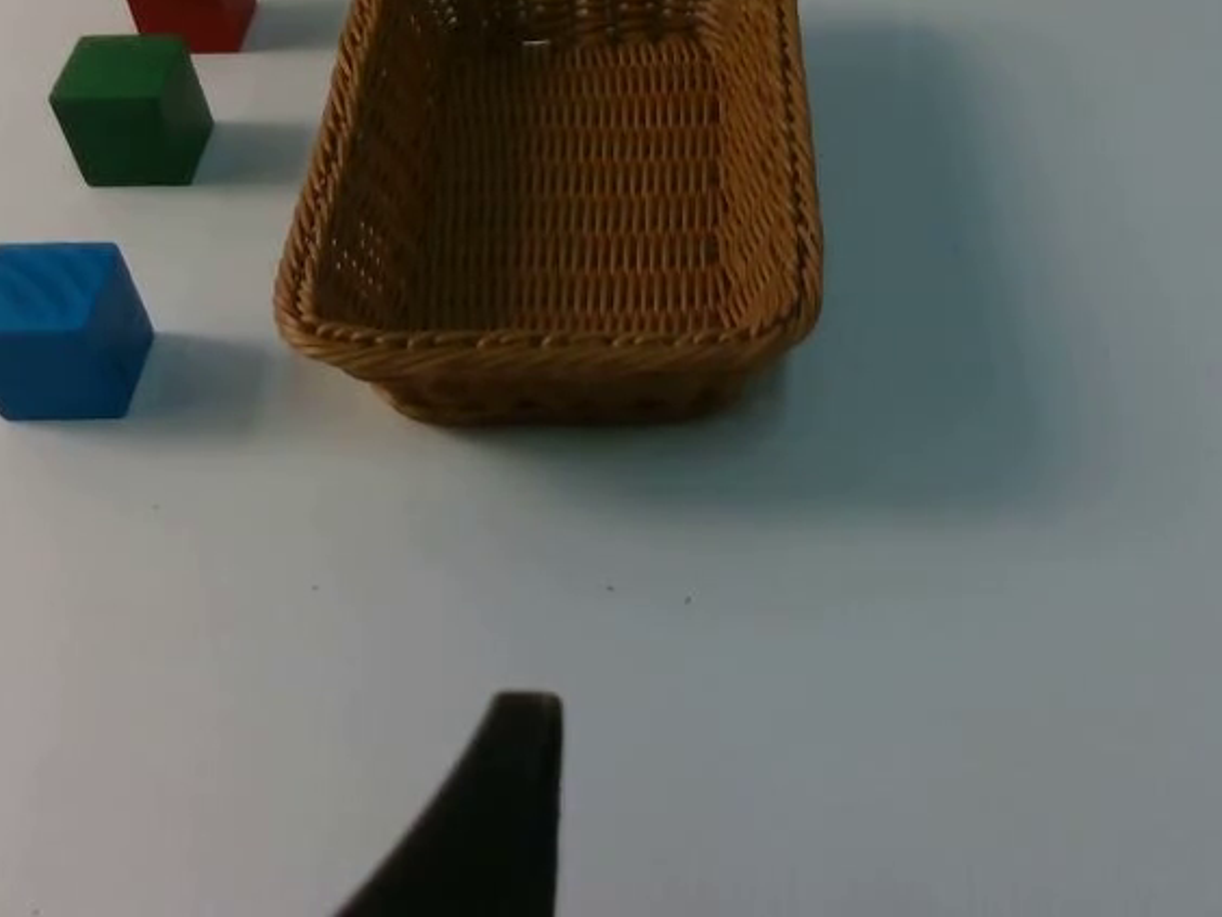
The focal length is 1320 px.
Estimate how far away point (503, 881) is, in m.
0.082
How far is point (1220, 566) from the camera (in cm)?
46.5
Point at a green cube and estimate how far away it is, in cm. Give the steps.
Position in the image: (126, 98)
Opposite edges: (55, 110), (209, 110)
Size in pixels = 209 − 55 = 154 px
Physical size ≈ 7.1 cm
Distance = focal length × physical size ÷ size in pixels = 1320 × 7.1 ÷ 154 = 60.9 cm
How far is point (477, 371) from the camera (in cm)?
46.3
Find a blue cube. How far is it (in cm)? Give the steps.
Position in the image: (55, 332)
Opposite edges: (54, 243), (54, 419)
Size in pixels = 419 − 243 = 176 px
Physical size ≈ 6.9 cm
Distance = focal length × physical size ÷ size in pixels = 1320 × 6.9 ÷ 176 = 51.8 cm
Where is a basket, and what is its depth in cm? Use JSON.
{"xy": [555, 224], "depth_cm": 59.0}
